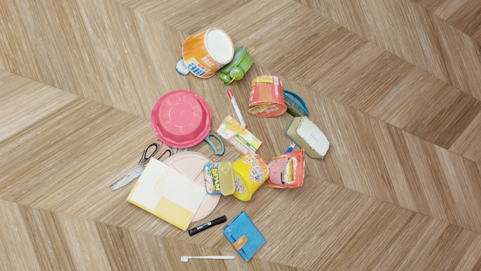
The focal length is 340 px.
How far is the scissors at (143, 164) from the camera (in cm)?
105.4
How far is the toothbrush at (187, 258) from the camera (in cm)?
109.4
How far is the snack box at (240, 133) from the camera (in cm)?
119.2
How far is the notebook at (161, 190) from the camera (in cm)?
103.9
